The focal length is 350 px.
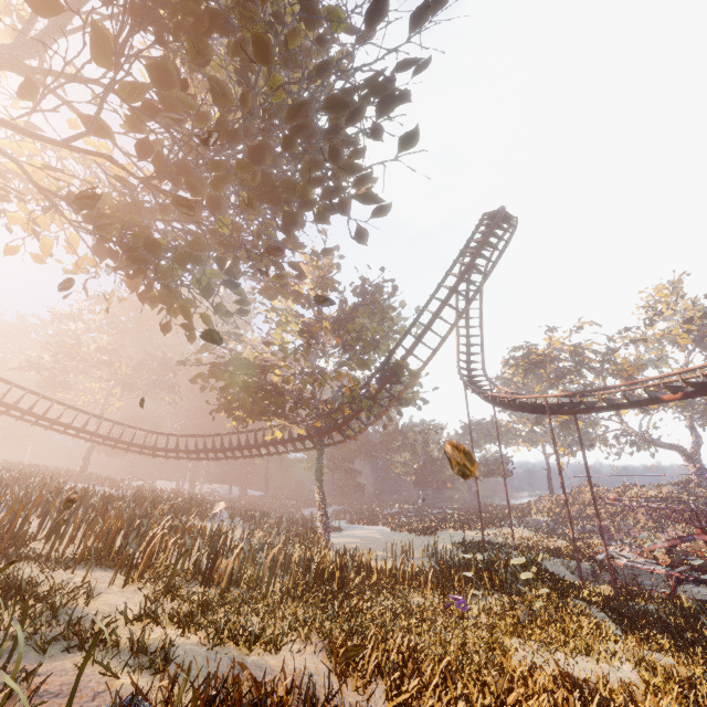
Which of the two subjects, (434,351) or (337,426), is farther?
(337,426)

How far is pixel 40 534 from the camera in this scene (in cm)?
995

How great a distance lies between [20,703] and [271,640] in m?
3.55

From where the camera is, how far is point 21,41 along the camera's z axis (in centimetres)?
549

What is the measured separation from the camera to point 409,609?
443 inches

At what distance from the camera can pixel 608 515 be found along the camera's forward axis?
46.4m

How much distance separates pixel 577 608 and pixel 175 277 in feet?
51.0

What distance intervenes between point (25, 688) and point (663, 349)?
226 feet

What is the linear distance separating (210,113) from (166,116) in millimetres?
739

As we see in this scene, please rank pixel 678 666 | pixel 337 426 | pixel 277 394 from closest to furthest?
pixel 678 666, pixel 277 394, pixel 337 426

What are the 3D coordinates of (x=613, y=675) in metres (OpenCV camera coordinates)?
(5.39, 6.68, 7.33)

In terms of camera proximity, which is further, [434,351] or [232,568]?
[434,351]

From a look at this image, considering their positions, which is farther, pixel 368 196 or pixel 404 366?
pixel 404 366

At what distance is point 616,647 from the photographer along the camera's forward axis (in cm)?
867

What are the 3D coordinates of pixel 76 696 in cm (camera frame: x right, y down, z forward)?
(-289, 359, 370)

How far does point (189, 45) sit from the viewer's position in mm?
4129

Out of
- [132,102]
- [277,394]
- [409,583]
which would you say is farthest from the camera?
[277,394]

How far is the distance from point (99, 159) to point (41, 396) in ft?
79.0

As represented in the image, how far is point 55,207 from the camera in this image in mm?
6492

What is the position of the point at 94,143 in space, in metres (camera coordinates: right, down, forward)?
(-6.40, -5.20, 8.73)

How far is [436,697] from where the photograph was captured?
4422 mm

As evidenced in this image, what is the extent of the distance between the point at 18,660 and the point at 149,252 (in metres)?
5.98

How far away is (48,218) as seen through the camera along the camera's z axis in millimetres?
10133
